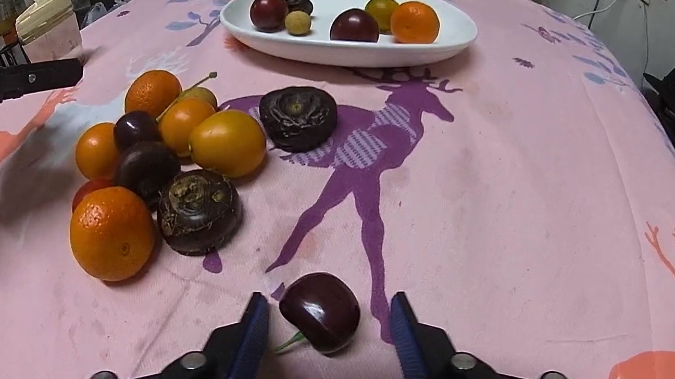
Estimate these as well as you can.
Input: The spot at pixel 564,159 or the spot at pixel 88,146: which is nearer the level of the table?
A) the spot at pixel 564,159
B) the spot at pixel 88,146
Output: A) the spot at pixel 564,159
